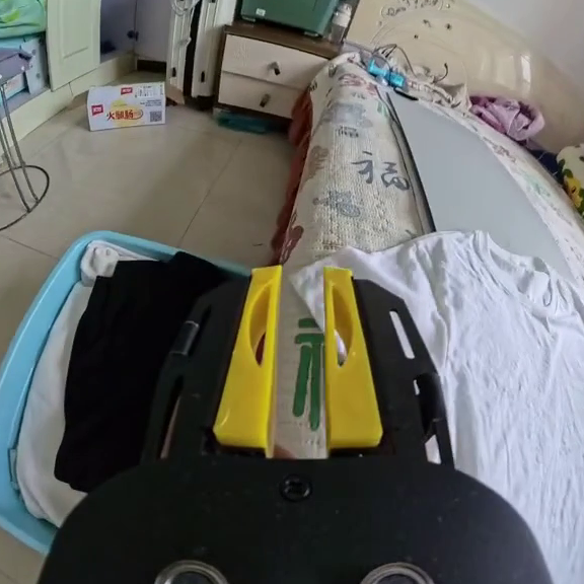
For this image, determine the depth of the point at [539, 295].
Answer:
Estimated at 37.3 centimeters.
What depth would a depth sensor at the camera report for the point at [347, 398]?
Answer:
Around 7.1 centimeters.
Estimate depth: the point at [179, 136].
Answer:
It's roughly 118.0 centimeters from the lens.
